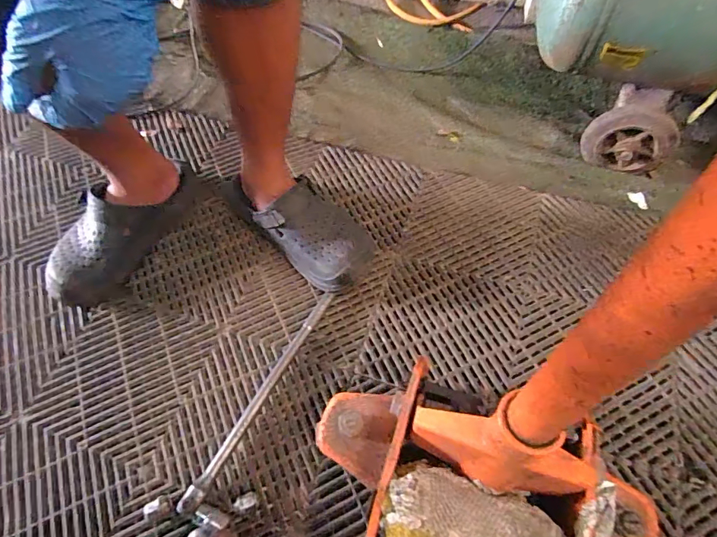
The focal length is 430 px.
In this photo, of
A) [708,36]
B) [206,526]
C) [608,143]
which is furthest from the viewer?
[608,143]

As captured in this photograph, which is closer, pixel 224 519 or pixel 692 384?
pixel 224 519

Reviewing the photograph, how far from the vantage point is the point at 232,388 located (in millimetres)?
578

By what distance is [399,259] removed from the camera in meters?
0.680

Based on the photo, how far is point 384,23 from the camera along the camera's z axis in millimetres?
1013

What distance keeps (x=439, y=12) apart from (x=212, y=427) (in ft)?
3.402

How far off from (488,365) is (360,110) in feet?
1.878

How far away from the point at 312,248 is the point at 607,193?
20.26 inches

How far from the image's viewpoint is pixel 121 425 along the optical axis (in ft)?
1.821

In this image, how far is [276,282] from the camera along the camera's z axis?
664 millimetres

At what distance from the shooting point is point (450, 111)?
85.9 centimetres

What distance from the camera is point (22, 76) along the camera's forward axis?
0.316m

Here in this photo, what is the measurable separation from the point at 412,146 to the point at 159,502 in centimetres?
68.0

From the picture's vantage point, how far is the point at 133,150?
0.610 m

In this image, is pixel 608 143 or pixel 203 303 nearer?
pixel 203 303

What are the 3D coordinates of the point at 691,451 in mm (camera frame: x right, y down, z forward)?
(401, 221, 514)

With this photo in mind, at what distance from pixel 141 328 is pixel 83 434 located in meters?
0.155

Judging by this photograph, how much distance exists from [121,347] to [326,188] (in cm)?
40.8

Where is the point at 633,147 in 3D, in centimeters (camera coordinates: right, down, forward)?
(45.6, -20.1, 70.9)

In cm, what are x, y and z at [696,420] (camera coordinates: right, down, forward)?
(42.1, 19.0, 53.3)

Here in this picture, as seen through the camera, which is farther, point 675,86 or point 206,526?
point 675,86

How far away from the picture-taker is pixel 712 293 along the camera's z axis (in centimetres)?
13.5

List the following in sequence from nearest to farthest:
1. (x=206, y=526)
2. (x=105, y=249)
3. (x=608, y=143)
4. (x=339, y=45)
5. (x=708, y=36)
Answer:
(x=206, y=526), (x=708, y=36), (x=105, y=249), (x=608, y=143), (x=339, y=45)
